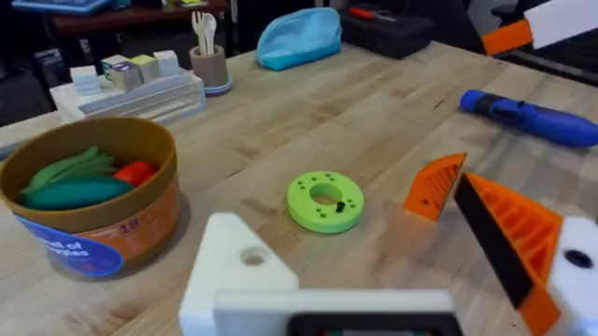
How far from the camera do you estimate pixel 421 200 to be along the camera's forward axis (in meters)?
0.387

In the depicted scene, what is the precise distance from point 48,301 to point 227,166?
232mm

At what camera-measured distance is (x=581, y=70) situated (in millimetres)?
1325

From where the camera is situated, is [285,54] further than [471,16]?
No

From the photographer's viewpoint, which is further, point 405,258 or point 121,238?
point 405,258

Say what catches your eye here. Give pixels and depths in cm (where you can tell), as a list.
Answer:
- bucket [89, 200]: 26.3 cm
- wedge [436, 188]: 36.9 cm
- blue screwdriver [532, 119]: 53.8 cm
- bright green ring [324, 200]
- empty holder [140, 98]: 49.7 cm

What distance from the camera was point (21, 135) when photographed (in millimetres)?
482

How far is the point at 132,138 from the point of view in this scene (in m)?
0.358

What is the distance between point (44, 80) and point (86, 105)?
102.1 cm

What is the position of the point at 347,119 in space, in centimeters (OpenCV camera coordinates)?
(8.4, -8.5, 56.1)

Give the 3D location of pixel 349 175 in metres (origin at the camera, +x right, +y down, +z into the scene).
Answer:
(0.071, 0.005, 0.451)

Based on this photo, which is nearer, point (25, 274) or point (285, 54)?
point (25, 274)

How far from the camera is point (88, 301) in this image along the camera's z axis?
0.970 feet

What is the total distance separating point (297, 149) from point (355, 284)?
0.733 feet

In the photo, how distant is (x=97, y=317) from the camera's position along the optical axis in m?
0.285

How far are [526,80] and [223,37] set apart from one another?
2.468 metres

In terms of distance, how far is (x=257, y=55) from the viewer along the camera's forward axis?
0.694m

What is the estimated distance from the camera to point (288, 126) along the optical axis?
536 mm
